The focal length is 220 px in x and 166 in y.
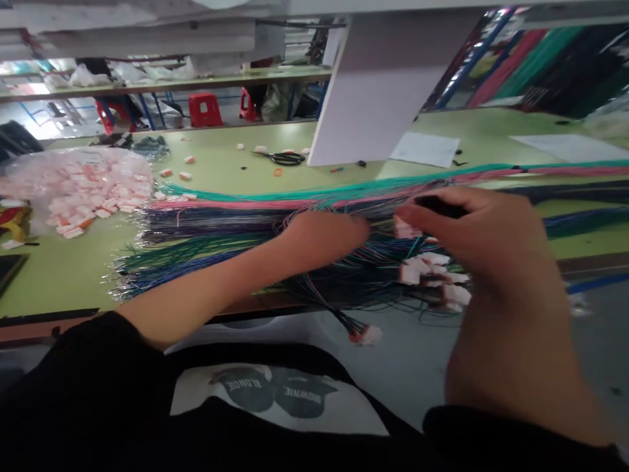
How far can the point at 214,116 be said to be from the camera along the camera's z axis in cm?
239.7

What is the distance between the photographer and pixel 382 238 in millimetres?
447

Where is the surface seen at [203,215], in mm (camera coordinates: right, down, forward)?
(-216, -57, 412)

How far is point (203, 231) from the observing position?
0.386 metres

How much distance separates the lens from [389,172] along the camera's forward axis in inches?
27.14

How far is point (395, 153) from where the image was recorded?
31.00 inches

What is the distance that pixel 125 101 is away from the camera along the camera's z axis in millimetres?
1770

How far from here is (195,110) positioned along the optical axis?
90.46 inches

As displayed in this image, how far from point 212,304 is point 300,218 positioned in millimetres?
141

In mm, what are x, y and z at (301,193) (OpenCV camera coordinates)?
(-32, -126, 530)

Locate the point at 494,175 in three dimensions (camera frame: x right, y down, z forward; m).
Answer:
(0.404, -0.192, 0.733)

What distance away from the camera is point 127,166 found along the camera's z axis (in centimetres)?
44.4

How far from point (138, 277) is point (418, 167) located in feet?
2.490

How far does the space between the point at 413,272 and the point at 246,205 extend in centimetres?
31.8

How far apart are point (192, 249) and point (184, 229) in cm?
6.5

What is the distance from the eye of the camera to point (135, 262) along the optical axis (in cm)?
29.9
